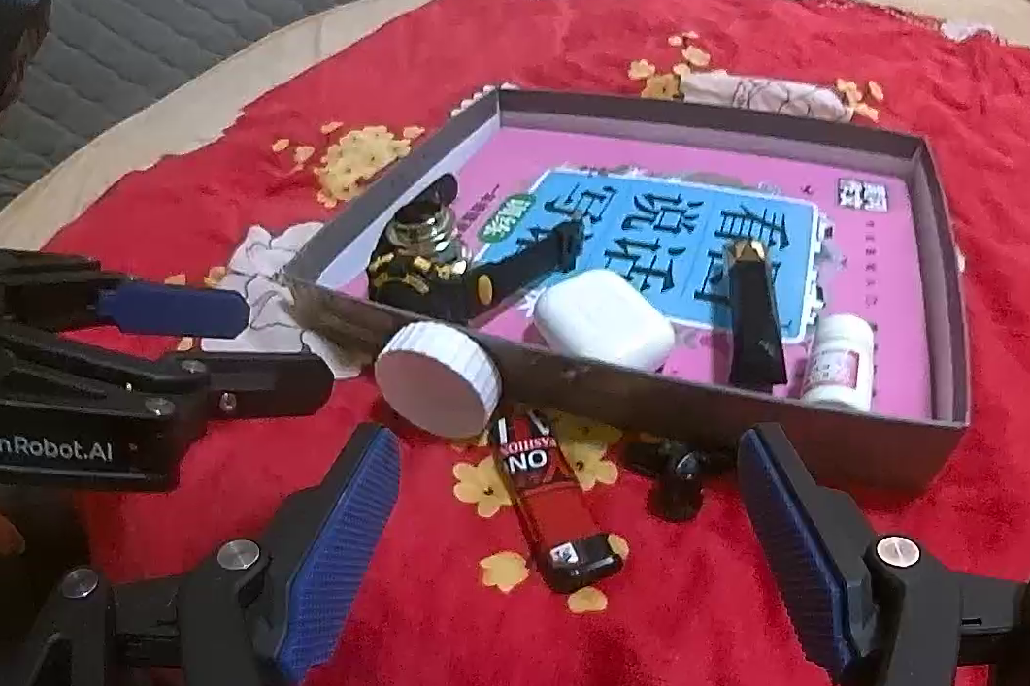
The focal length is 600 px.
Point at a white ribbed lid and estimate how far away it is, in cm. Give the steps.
Pixel: (436, 377)
Edges: (387, 344), (492, 414)
Apparent span = √((492 - 387)² + (414 - 344)²) = 126 px
True span ≈ 4.8 cm
Distance from the camera = focal length × true span / apparent span = 600 × 4.8 / 126 = 22.9 cm
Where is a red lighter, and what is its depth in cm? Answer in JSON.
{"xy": [571, 552], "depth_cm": 18.2}
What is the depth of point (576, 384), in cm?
22.3
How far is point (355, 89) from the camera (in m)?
0.525
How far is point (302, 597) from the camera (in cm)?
6.9
